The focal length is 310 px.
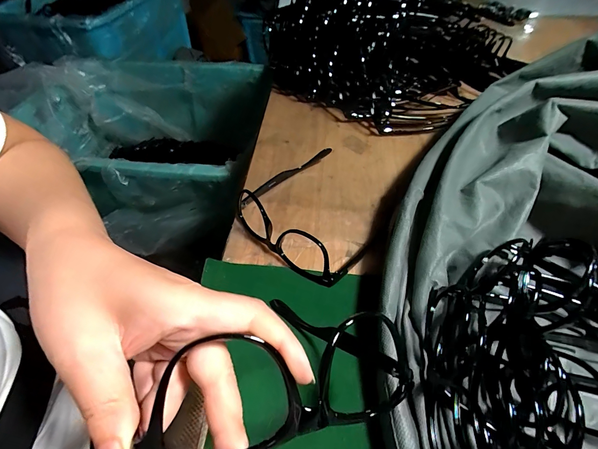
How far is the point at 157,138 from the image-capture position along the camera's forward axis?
1.03m

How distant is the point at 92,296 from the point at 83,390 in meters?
0.04

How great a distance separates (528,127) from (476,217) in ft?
0.46

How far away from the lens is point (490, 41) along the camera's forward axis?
56.1 cm

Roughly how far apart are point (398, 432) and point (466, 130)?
31.1 cm

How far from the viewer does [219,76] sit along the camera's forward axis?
34.35 inches

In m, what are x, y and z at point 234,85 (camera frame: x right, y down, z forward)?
(-0.181, -0.390, 0.877)

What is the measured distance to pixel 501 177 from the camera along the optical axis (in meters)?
0.31

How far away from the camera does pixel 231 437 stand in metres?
0.13

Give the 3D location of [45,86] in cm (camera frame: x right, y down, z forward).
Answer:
(-65.5, -35.6, 80.6)

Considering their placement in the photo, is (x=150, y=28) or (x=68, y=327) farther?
(x=150, y=28)

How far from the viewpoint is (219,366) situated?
0.470 ft

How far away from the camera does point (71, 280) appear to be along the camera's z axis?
134 mm

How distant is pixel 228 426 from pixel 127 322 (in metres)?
0.06

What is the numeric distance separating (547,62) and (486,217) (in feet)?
0.98

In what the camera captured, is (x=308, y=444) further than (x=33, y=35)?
No

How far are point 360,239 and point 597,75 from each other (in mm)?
350

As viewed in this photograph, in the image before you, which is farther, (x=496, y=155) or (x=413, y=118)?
(x=413, y=118)

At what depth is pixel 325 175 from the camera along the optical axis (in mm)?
409

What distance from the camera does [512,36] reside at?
0.56 meters

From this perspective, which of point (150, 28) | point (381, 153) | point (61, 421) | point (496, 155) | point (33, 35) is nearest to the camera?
point (61, 421)

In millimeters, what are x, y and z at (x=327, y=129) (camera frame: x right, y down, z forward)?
(43, -145, 475)

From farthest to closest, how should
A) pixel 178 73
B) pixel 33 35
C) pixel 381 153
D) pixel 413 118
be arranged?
pixel 33 35 > pixel 178 73 > pixel 413 118 > pixel 381 153
